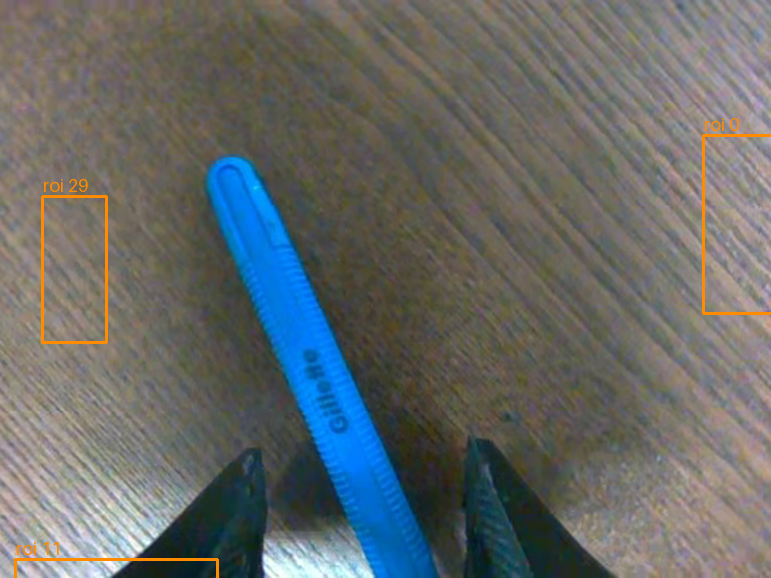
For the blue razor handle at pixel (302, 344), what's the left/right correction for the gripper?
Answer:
0.007 metres left
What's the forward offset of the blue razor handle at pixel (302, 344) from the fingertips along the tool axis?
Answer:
0.007 metres
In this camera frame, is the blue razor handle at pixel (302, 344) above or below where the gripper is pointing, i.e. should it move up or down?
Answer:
Up
